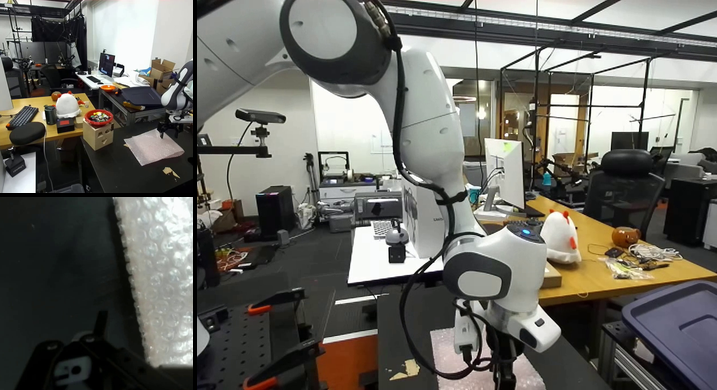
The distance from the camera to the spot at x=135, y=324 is 8.4 in.
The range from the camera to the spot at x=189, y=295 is 7.4 in.
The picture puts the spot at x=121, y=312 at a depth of 8.4 in.
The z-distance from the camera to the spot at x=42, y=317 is 8.8 in.
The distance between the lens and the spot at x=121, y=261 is 7.9 in.
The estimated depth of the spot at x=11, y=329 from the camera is 9.0 in.
